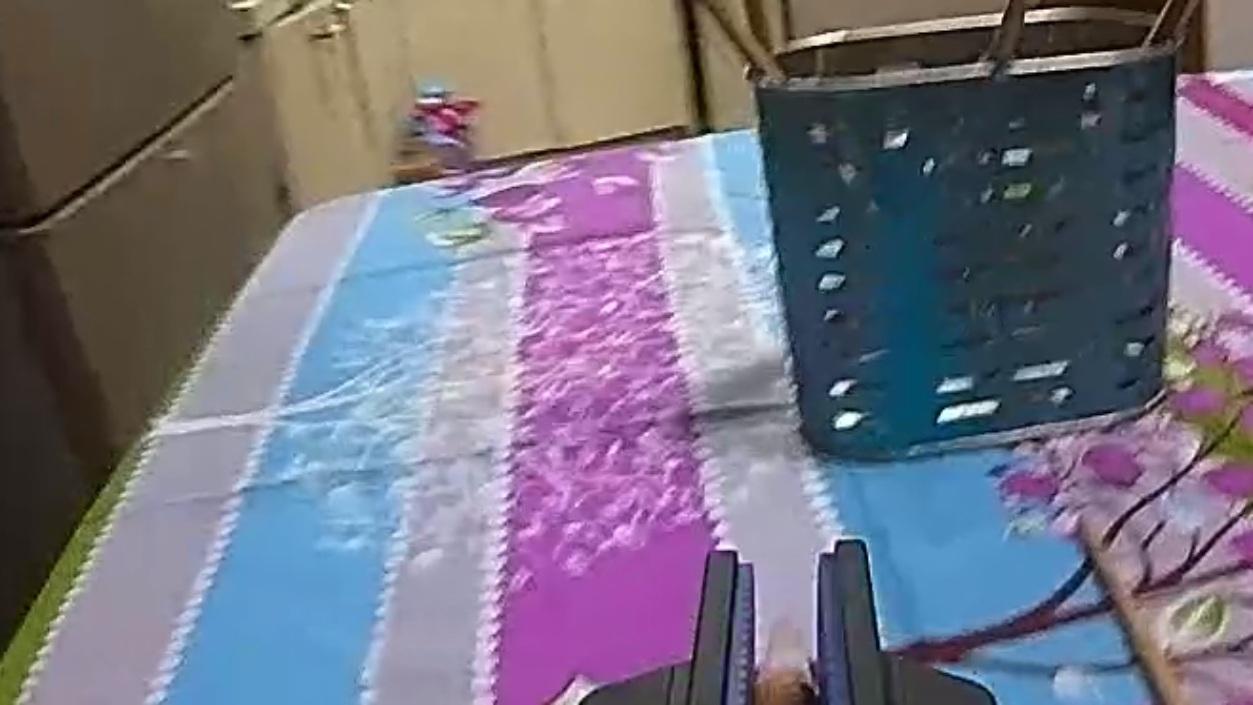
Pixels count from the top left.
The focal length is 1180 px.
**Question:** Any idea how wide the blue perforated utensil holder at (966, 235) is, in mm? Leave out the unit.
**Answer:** 144

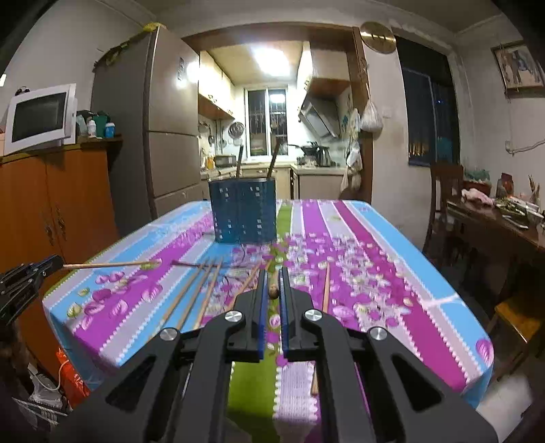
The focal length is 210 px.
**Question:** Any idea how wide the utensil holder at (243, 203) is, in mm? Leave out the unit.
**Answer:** 141

